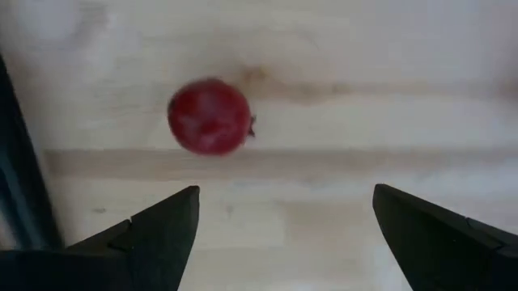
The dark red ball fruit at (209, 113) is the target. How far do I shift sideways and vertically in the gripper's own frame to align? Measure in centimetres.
Left by 4.0 centimetres, up by 2.3 centimetres
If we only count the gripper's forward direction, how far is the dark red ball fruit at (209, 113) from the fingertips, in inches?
About 1.9 inches
